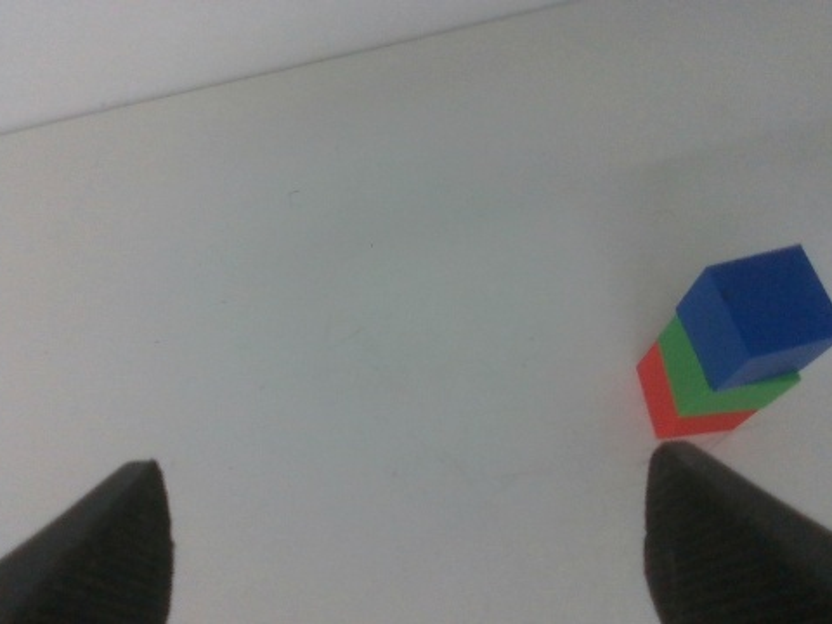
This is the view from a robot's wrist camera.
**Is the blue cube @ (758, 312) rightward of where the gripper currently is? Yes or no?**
Yes.

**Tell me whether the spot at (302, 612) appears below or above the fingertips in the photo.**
Below.

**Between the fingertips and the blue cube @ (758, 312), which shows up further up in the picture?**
The blue cube @ (758, 312).

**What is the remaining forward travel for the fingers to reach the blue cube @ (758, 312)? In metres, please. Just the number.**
0.242

